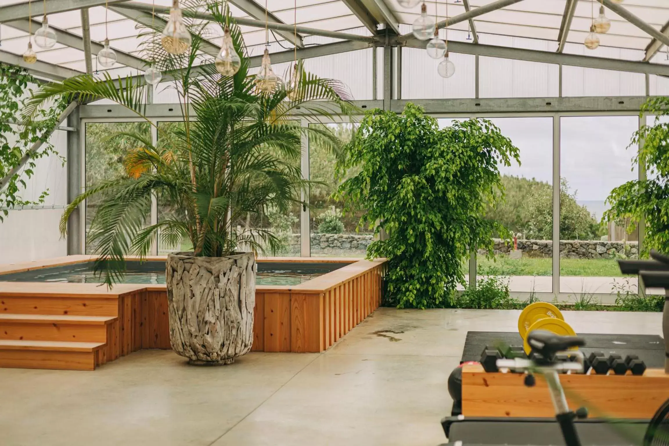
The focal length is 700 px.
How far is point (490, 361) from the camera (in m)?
3.299
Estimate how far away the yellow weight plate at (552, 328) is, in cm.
402.0
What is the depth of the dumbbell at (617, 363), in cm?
340.0
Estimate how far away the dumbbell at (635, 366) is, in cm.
336.9
